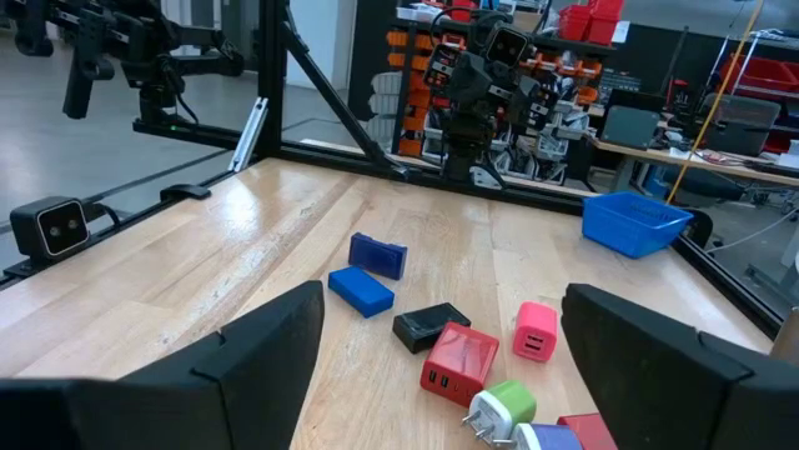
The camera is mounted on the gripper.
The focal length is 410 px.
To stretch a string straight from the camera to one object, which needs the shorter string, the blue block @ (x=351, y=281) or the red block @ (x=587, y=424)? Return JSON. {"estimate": "the red block"}
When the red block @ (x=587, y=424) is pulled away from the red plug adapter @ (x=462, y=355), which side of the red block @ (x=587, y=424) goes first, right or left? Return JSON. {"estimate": "right"}
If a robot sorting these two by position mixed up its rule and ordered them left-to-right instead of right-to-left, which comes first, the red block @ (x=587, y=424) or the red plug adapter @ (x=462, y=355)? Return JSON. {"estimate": "the red plug adapter"}
